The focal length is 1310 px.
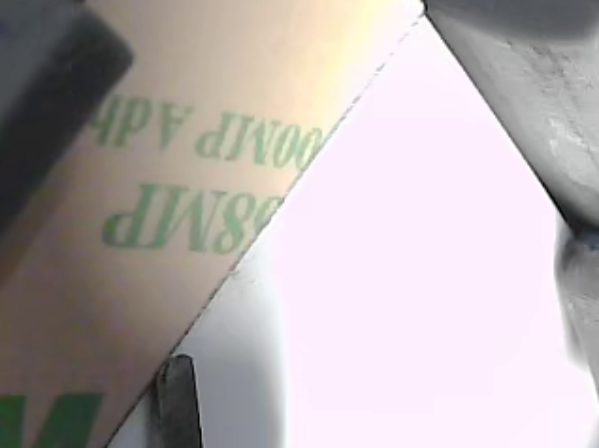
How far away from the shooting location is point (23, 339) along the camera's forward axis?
94 millimetres

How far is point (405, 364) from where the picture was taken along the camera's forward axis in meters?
0.136

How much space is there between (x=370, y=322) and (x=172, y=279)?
3.1cm

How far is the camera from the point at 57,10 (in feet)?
0.225

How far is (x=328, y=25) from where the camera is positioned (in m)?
0.103

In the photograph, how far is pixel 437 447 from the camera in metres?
0.148

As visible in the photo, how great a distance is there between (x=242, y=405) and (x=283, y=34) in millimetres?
37

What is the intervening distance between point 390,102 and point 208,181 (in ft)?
0.073

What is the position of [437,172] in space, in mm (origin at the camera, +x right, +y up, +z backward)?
(13, 5, -126)

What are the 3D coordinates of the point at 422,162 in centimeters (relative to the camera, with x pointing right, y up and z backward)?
(1.2, 0.6, -12.3)

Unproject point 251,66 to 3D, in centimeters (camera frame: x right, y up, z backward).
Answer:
(-0.4, 1.2, -9.9)

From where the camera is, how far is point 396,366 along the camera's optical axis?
5.29 inches

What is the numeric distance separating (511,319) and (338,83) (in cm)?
5.1

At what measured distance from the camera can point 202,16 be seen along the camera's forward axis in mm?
93

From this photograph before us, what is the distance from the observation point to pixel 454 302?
0.451 feet

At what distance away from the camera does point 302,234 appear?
114 millimetres
